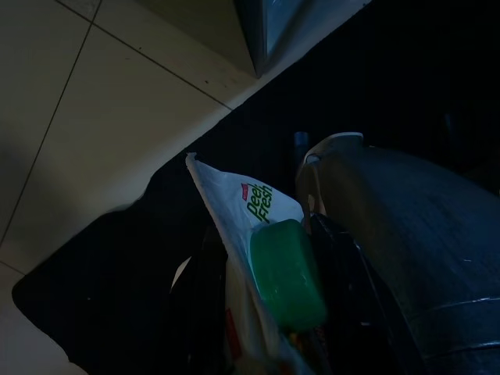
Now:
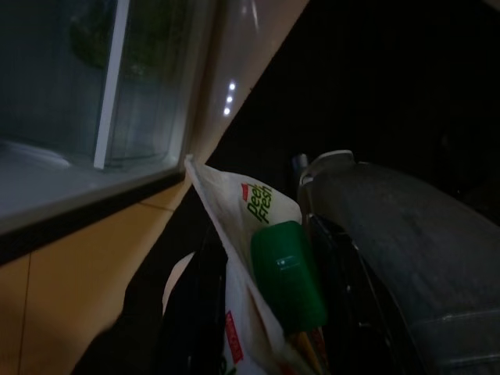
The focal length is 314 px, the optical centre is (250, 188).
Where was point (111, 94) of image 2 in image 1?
out of view
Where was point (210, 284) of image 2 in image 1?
on the gripper
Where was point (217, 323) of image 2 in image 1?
on the gripper
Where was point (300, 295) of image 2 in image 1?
on the gripper
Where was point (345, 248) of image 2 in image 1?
on the gripper
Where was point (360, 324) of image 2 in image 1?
on the gripper
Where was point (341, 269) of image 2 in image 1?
on the gripper
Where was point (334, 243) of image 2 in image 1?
on the gripper
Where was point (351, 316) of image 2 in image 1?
on the gripper
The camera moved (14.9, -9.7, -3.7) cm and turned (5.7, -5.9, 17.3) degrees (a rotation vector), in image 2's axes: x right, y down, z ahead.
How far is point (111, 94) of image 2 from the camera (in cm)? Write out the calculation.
In image 1: out of view, so can't triangulate
Depth by eye ≈ 38.0 cm
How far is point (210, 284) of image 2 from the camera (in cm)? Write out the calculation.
In image 1: it moves with the camera, so can't triangulate
Depth by eye ≈ 7.3 cm
